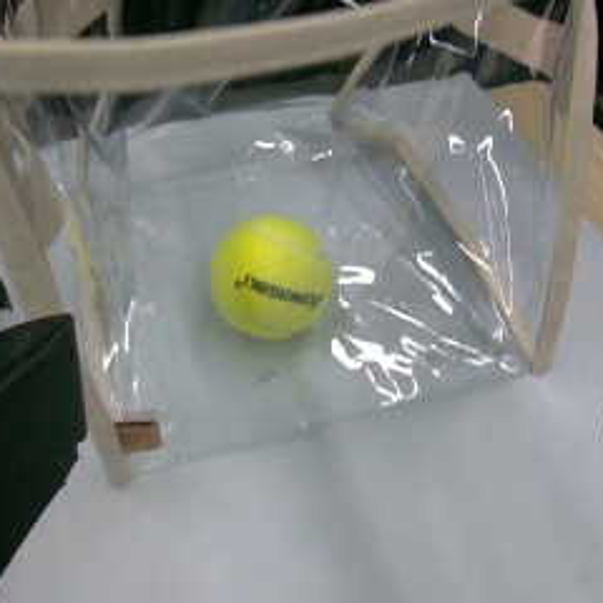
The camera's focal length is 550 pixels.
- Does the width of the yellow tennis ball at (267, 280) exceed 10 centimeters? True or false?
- False
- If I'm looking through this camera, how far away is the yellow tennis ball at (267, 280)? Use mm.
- About 274 millimeters
